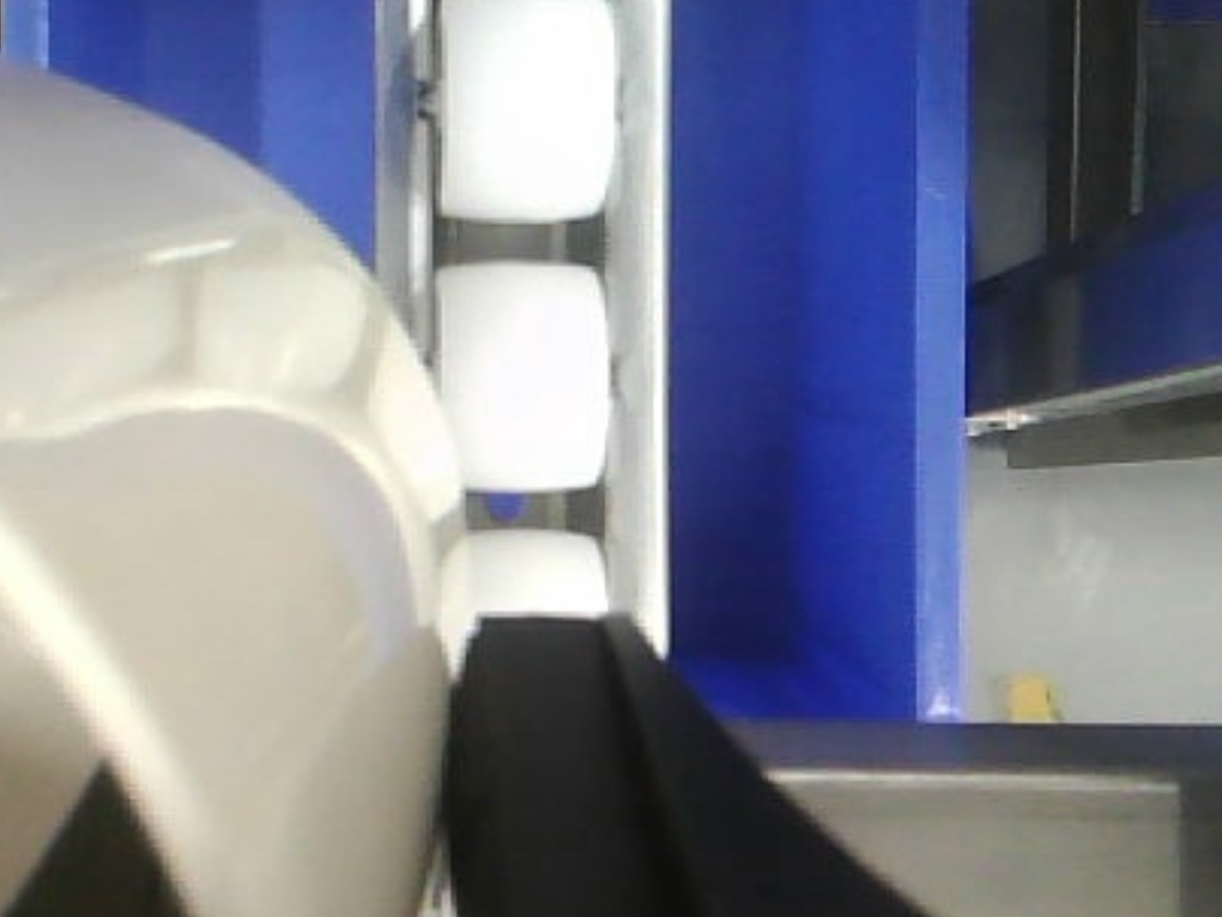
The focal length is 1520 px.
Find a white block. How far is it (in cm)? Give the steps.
Pixel: (530, 68)
Edge pixels: (440, 104), (615, 104)
Size in the image = 615 - 440 = 175 px
Physical size ≈ 2.3 cm
Distance = focal length * physical size / size in the image = 1520 * 2.3 / 175 = 20.0 cm
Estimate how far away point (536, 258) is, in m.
0.21
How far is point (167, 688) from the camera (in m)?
0.08
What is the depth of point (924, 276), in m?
0.55
